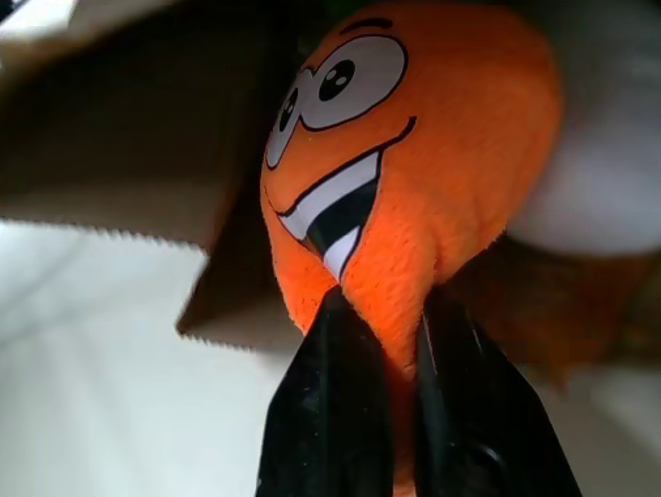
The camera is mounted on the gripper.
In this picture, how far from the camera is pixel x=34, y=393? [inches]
8.3in
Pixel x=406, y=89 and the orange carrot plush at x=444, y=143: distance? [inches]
0.6in
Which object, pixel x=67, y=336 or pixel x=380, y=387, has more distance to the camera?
pixel x=67, y=336
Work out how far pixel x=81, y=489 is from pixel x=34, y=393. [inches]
2.1in
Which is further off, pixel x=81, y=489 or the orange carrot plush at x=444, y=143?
pixel x=81, y=489
